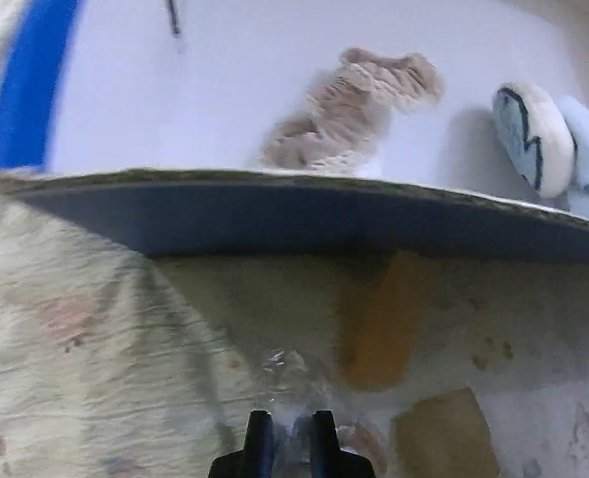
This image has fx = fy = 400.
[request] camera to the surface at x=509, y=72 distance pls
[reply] roughly 19.8 cm
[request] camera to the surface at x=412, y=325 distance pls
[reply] roughly 14.4 cm
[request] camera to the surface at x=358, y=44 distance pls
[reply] roughly 18.5 cm
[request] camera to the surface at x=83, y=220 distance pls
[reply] roughly 7.0 cm
